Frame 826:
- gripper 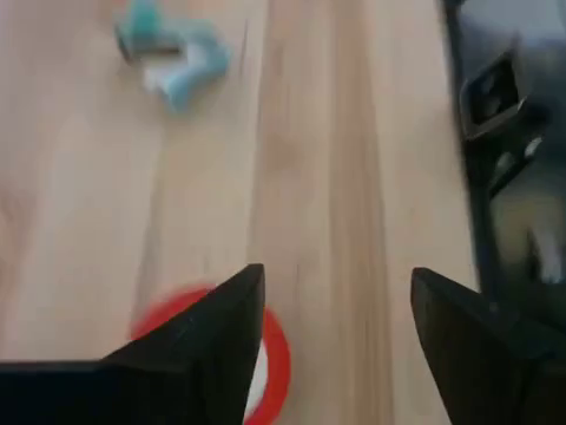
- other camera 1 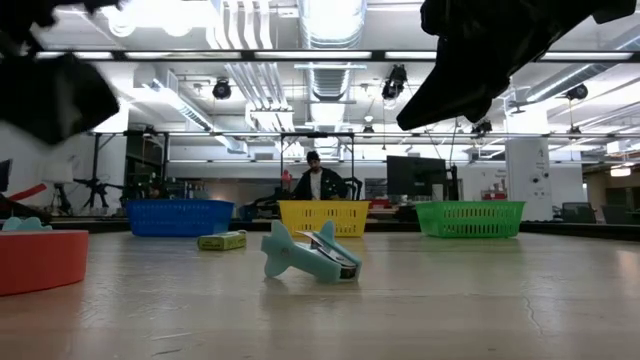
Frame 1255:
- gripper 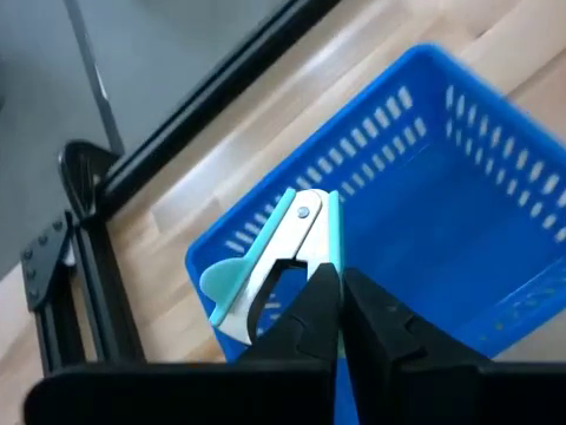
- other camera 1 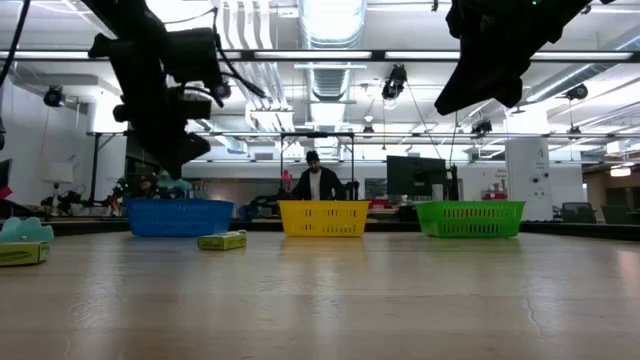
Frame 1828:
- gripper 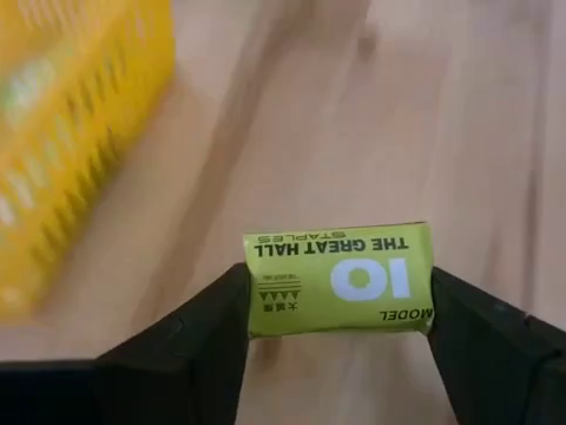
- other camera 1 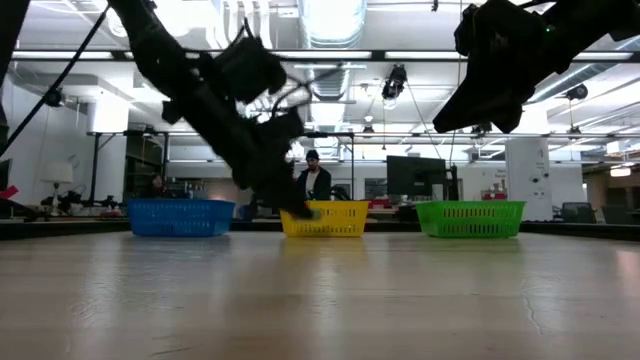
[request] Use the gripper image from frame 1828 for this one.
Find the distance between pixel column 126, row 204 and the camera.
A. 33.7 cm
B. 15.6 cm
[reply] B.
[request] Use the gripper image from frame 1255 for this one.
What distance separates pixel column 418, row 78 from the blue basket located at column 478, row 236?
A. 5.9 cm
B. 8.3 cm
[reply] B.
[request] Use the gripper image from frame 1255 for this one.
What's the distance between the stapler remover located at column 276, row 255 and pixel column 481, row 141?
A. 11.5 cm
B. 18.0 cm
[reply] A.
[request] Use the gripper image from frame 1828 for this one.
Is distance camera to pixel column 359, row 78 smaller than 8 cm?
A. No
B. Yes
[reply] A.
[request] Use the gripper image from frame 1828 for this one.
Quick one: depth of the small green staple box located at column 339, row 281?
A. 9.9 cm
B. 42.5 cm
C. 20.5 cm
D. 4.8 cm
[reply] A.
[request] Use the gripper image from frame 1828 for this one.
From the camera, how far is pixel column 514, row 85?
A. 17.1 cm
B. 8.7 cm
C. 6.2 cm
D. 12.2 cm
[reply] A.
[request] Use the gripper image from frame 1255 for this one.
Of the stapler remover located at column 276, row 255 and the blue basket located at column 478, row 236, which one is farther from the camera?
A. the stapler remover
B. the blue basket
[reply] B.
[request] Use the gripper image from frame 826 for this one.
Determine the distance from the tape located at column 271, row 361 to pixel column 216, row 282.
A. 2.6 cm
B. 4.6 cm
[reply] B.
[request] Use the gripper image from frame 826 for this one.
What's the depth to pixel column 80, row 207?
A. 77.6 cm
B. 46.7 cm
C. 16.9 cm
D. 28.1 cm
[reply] C.
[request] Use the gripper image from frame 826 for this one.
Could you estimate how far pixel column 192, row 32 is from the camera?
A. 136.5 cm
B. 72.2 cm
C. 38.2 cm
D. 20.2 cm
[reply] D.
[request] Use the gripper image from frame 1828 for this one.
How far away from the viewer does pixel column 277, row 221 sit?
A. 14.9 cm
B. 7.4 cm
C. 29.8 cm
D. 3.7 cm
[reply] A.
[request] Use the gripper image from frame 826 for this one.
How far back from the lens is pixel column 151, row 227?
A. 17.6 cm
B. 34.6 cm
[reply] A.
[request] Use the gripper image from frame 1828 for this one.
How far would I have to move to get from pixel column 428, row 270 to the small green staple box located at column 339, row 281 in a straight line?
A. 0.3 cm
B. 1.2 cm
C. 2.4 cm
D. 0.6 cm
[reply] C.
